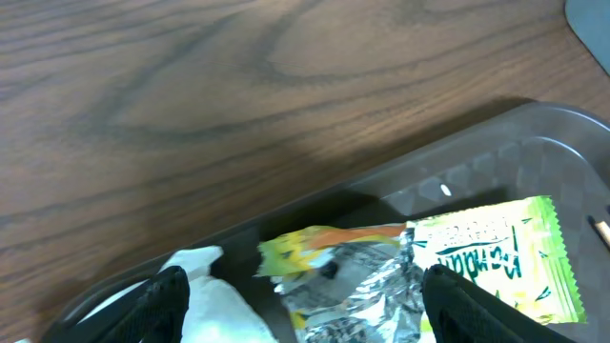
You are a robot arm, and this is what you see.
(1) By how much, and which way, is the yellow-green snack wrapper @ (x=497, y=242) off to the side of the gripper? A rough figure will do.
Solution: Right 8cm
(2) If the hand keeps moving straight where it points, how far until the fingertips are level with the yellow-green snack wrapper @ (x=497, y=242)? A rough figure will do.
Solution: 3cm
